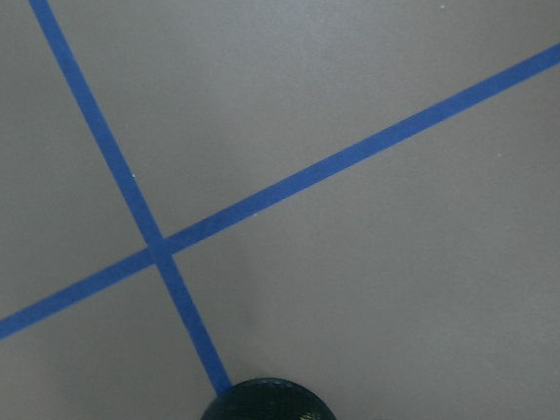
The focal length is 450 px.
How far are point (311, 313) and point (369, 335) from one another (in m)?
0.033

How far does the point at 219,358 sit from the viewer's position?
0.250 meters

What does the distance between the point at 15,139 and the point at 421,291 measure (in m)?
0.245

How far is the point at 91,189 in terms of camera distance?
256mm

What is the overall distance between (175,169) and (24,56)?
11.3cm

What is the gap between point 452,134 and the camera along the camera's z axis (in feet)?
0.826

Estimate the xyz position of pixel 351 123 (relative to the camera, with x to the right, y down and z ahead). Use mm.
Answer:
(40, -49, 254)

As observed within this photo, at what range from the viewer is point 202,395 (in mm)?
249

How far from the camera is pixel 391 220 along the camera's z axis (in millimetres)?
251

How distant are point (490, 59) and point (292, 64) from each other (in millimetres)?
110

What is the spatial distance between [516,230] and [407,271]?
63mm

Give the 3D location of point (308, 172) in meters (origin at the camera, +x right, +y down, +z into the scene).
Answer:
(0.016, -0.021, 0.253)

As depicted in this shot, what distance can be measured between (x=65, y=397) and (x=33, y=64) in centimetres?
19.1

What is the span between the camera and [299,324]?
0.818 feet

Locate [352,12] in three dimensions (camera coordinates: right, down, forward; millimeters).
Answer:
(42, -113, 257)

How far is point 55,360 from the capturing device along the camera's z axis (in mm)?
252

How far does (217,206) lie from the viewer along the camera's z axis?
0.832 ft

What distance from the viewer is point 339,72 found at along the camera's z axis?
10.05 inches
